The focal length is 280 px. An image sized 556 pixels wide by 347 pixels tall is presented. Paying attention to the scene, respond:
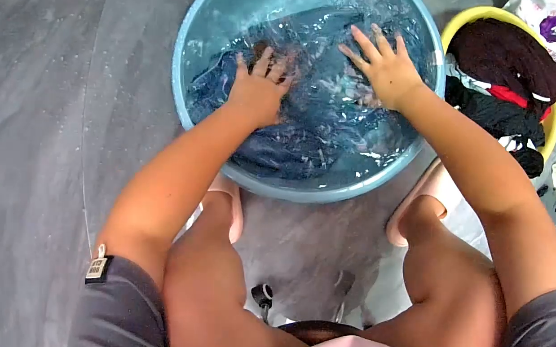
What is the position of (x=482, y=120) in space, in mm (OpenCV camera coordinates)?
(395, -111, 426)

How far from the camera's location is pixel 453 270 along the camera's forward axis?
25.2 cm

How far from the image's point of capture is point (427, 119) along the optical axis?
0.33 meters

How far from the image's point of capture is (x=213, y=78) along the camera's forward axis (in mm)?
434

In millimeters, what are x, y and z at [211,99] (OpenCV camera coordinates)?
(-110, -123, 439)

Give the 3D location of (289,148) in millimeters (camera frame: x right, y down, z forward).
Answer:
(18, -40, 447)

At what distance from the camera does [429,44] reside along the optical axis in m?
0.38

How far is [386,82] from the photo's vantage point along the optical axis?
1.285 ft

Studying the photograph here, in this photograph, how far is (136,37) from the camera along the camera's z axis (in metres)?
0.32

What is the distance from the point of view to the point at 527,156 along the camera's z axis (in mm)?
388

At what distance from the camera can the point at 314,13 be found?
0.41 m

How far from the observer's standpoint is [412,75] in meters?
0.37
